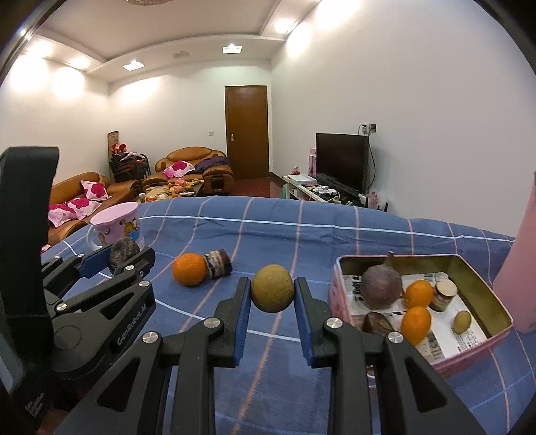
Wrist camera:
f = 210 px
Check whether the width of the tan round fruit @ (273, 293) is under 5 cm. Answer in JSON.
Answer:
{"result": true}
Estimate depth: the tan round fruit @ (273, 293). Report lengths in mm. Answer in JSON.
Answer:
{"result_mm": 107}
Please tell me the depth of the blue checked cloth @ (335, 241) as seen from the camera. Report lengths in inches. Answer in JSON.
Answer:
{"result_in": 11.2}
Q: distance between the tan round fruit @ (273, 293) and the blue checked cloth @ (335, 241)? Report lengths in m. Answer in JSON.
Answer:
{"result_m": 0.201}
